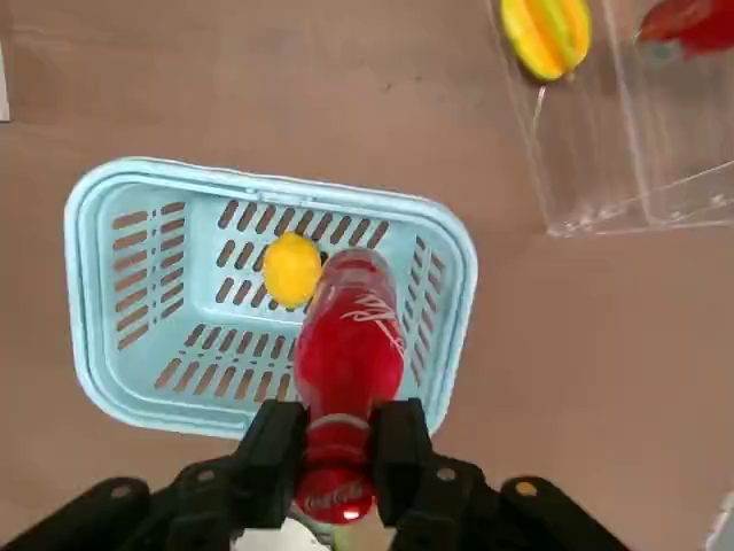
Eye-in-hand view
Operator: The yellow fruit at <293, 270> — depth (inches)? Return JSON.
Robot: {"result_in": 18.6}
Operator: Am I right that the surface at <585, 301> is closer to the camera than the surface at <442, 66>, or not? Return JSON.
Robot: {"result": false}
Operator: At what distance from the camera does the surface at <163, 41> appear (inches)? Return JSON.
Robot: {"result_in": 18.1}
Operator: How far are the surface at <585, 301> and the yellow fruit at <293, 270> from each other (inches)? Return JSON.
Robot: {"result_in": 14.2}
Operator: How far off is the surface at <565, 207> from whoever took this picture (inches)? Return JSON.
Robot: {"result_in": 20.2}
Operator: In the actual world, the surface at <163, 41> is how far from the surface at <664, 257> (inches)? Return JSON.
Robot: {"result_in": 24.3}
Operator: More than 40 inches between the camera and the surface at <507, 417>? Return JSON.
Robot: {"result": false}
